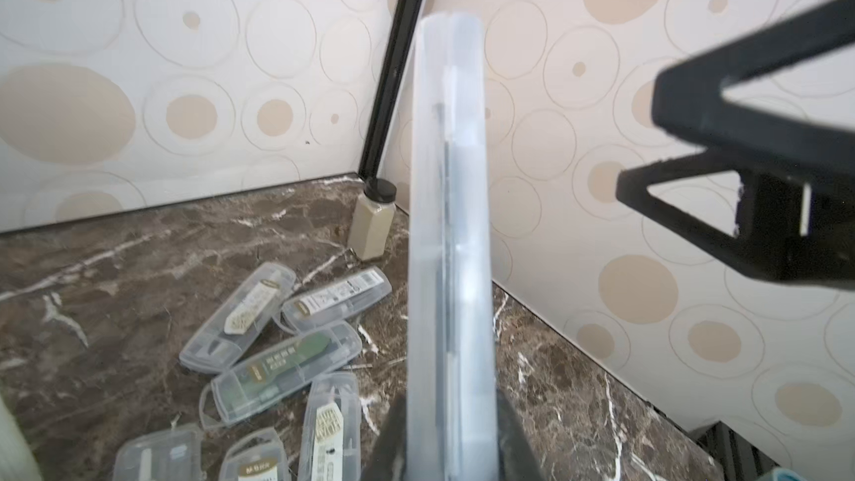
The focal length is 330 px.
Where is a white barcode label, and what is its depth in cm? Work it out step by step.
Position in the image: (331, 295)
Endpoints: (301, 308), (379, 275)
Size in pixels = sqrt((379 - 301)^2 + (308 - 275)^2) = 85 px
Real size: about 10.1 cm
Depth = focal length * real size / size in pixels = 330 * 10.1 / 85 = 39.2 cm
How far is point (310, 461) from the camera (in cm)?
25.3
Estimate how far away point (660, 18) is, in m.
0.414
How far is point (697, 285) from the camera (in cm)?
45.5
